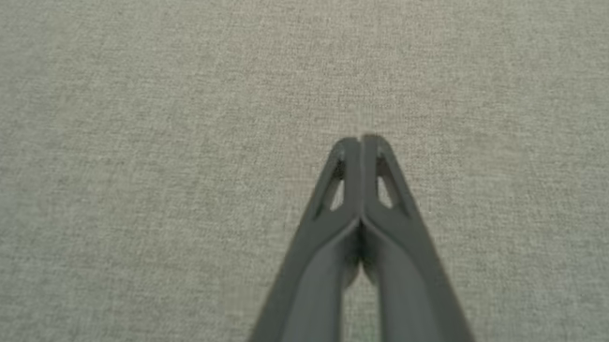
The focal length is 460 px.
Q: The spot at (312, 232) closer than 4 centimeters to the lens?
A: no
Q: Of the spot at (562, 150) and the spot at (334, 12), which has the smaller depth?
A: the spot at (562, 150)
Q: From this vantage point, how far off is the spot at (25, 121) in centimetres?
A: approx. 20.8 centimeters
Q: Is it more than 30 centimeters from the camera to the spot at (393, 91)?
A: no
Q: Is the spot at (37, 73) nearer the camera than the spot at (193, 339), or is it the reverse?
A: the spot at (193, 339)
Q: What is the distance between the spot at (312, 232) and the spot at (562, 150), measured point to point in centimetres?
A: approx. 14.0 centimeters
